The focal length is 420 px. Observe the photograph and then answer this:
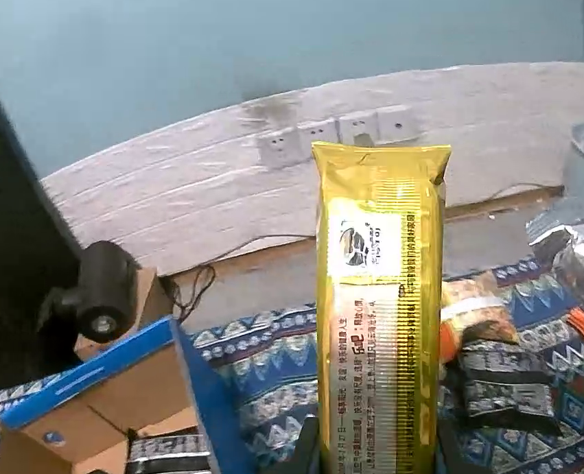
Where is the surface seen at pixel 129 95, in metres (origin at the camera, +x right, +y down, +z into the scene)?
(-0.335, -0.296, 0.779)

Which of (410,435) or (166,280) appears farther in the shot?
(166,280)

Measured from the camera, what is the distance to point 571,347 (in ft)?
1.135

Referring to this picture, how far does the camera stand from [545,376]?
310 millimetres

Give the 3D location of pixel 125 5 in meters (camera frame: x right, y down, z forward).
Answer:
(-0.328, -0.445, 0.663)

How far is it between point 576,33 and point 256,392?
3.232 ft

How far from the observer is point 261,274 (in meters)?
1.052

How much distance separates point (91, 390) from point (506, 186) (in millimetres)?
1039

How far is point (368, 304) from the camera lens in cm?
10.1

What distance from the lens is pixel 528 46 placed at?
761 millimetres

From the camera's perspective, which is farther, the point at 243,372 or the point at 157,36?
the point at 157,36

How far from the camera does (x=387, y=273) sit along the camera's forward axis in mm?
102

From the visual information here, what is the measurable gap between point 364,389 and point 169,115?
829 mm

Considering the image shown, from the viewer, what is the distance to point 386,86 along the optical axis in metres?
0.827

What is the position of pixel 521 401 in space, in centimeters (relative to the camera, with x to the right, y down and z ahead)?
(18.9, 13.3, 29.3)

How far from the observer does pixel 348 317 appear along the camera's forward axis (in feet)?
0.332

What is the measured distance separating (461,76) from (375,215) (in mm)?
854

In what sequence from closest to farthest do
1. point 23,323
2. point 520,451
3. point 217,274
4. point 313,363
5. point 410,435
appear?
1. point 410,435
2. point 520,451
3. point 313,363
4. point 23,323
5. point 217,274

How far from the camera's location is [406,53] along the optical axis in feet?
2.564

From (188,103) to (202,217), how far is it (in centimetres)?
28.0

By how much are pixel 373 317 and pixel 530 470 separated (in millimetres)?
301

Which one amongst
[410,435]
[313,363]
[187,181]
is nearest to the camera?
[410,435]

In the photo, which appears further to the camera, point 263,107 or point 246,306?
point 246,306
